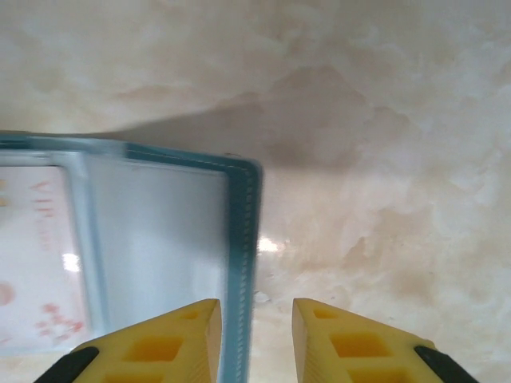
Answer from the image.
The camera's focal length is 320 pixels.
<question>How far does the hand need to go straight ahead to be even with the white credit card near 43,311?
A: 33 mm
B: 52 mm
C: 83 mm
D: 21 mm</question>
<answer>A</answer>
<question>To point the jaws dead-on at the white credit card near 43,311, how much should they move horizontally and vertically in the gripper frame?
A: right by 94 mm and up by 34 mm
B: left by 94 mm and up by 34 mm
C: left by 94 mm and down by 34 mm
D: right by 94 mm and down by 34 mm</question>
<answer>C</answer>
